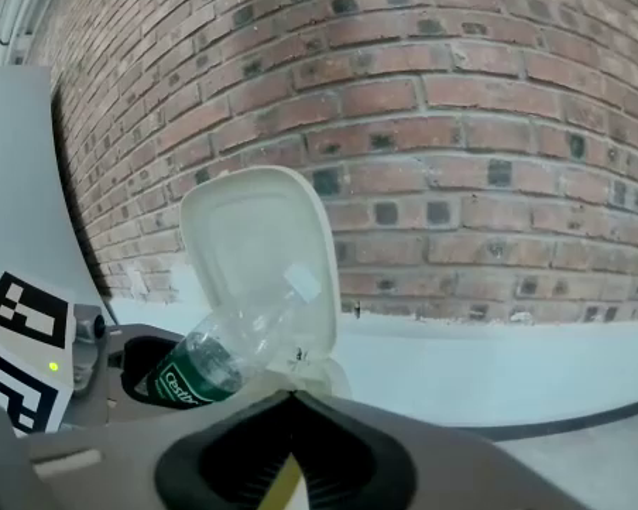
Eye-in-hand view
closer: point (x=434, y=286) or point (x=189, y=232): point (x=189, y=232)
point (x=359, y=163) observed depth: 32.5 cm
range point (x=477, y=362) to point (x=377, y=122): 46.8 cm
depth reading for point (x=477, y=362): 34.9 cm
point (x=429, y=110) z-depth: 27.3 cm
